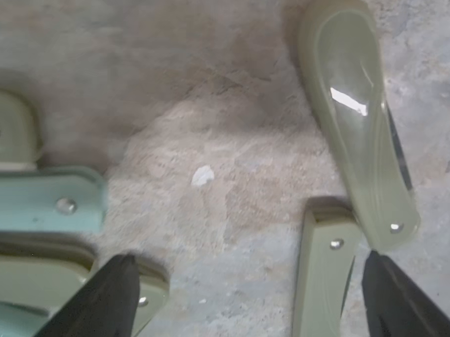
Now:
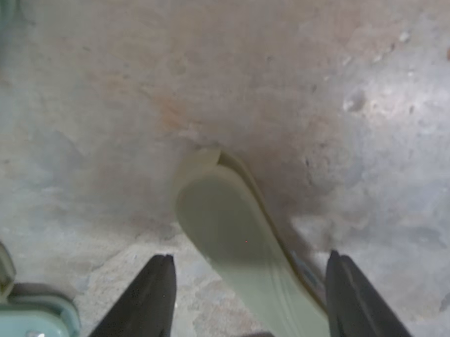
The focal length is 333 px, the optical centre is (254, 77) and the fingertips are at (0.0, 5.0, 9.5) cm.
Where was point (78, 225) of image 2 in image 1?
[130, 76]
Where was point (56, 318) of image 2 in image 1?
[91, 186]
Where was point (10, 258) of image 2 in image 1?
[45, 117]
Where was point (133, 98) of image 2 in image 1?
out of view
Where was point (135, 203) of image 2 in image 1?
[194, 49]
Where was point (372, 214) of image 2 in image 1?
[408, 66]
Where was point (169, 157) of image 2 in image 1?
out of view
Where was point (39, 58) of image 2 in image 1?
out of view
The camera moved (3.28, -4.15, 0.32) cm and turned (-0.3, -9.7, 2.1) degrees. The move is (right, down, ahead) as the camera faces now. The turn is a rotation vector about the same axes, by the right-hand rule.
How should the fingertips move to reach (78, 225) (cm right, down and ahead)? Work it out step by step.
In image 1: (130, 76)
Lens distortion: small
With the camera's turn undone = (130, 76) rotated by (0.3, 9.7, -2.1) degrees = (191, 78)
Shift in y = 78 − 225 = -147 px
Pixels from centre = 78 − 77 = 1 px
Depth = (focal length × move down − pixels from centre × move ahead) ÷ shift = (333 × (-4.15) − 1 × 0.32) ÷ (-147) = (-1381.95 − 0.32) ÷ (-147) = -1382.27 ÷ (-147) = 9.4 cm
Right of the camera ≈ -4.9 cm
Down from the camera ≈ 3.9 cm
Offset = (right, down, depth) − fingertips = (-4.9, 3.9, 9.4) − (0.0, 5.0, 9.5) = (-4.9, -1.1, -0.1) cm
Is that point where the fingertips would close? maybe
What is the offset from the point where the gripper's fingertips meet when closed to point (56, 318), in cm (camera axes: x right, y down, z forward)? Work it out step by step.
In image 1: (91, 186)
Lens distortion: small
With the camera's turn undone = (91, 186) rotated by (0.3, 9.7, -2.1) degrees = (160, 182)
Shift in y = 182 − 318 = -136 px
Pixels from centre = 182 − 77 = 105 px
Depth = (focal length × move down − pixels from centre × move ahead) ÷ shift = (333 × (-4.15) − 105 × 0.32) ÷ (-136) = (-1381.95 − 33.6) ÷ (-136) = -1415.55 ÷ (-136) = 10.4 cm
Right of the camera ≈ -6.2 cm
Down from the camera ≈ 7.1 cm
Offset = (right, down, depth) − fingertips = (-6.2, 7.1, 10.4) − (0.0, 5.0, 9.5) = (-6.2, 2.1, 0.9) cm
Is that point where the fingertips would close? no
